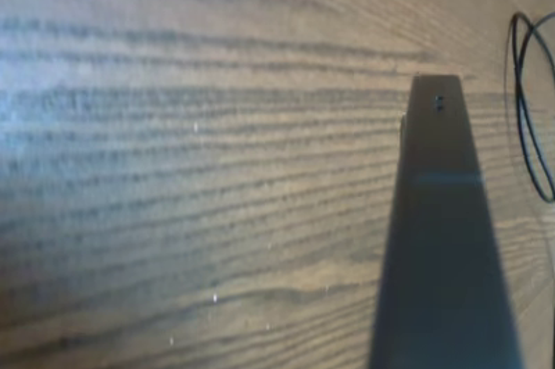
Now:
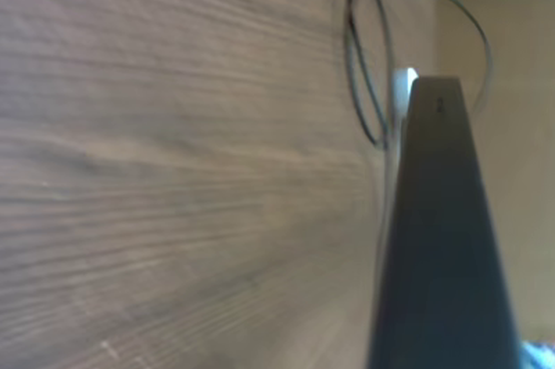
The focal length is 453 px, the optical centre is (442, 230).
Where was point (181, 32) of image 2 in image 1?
[371, 153]
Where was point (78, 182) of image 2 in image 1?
[292, 318]
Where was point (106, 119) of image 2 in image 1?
[313, 255]
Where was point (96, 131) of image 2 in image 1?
[305, 267]
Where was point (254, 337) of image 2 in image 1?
out of view
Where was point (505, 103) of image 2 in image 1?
out of view
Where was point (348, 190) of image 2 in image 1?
[525, 258]
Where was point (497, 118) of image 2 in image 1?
out of view
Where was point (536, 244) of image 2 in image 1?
out of view
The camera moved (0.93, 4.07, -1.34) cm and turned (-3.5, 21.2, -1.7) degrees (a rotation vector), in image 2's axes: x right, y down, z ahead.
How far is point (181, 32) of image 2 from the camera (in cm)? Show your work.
Same point in image 1: (371, 153)
Lens distortion: small
With the camera's turn undone = (371, 153) rotated by (3.5, -21.2, 1.7) degrees = (180, 106)
Shift in y = 106 − 32 = 74 px
Pixels from centre = 106 − 230 = -124 px
Depth = (focal length × move down − pixels from centre × move ahead) ÷ shift = (453 × 4.07 − (-124) × (-1.34)) ÷ 74 = (1843.71 − 166.16) ÷ 74 = 1677.55 ÷ 74 = 22.7 cm
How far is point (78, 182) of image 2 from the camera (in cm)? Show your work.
Same point in image 1: (292, 318)
Lens distortion: small
With the camera's turn undone = (292, 318) rotated by (3.5, -21.2, 1.7) degrees = (69, 298)
Shift in y = 298 − 182 = 116 px
Pixels from centre = 298 − 230 = 68 px
Depth = (focal length × move down − pixels from centre × move ahead) ÷ shift = (453 × 4.07 − 68 × (-1.34)) ÷ 116 = (1843.71 − (-91.12)) ÷ 116 = 1934.83 ÷ 116 = 16.7 cm
